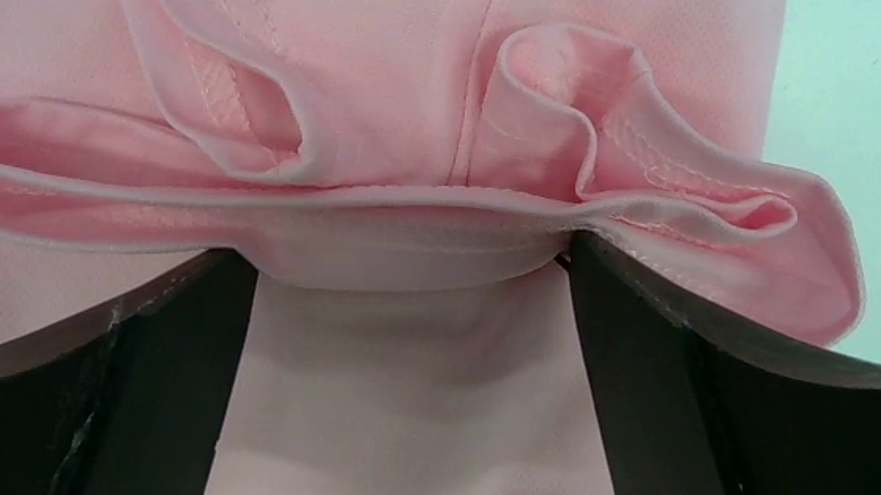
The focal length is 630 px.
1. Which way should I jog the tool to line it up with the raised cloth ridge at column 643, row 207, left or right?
right
